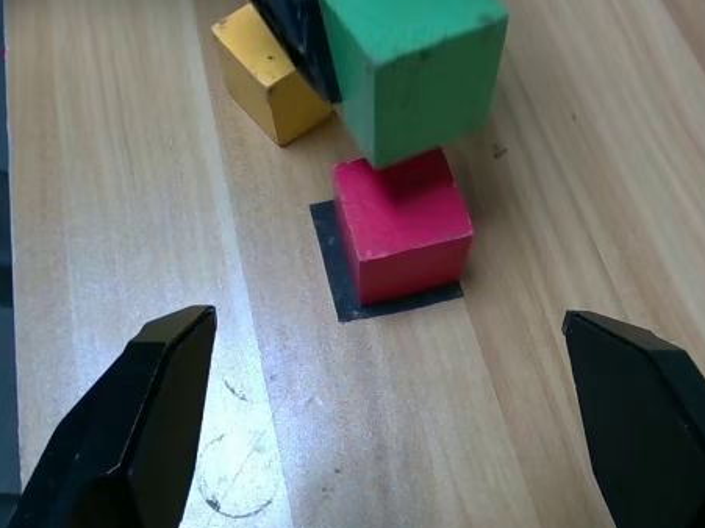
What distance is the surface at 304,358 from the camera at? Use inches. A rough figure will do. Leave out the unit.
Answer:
9
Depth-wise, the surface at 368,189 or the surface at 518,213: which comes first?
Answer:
surface at 368,189
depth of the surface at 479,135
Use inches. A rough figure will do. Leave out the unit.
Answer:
11
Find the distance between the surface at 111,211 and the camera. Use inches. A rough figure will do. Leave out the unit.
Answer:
10
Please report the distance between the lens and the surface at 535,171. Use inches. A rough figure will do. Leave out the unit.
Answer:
11
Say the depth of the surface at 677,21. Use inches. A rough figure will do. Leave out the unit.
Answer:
12
